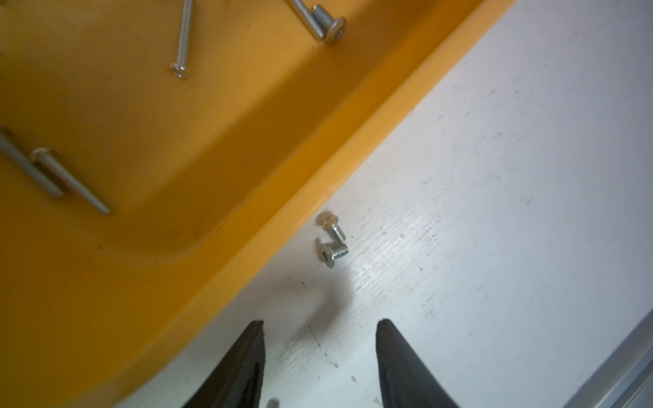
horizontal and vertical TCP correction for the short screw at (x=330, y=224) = right: 0.3 centimetres, up: 2.8 centimetres
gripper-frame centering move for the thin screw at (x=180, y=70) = left: 6.2 centimetres, up: 9.1 centimetres
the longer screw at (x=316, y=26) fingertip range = 12.8 centimetres
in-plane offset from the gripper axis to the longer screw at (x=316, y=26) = left: 0.3 centimetres, up: 10.8 centimetres
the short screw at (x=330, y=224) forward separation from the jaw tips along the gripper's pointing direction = 3.3 centimetres
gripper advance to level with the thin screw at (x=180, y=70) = 5.0 centimetres
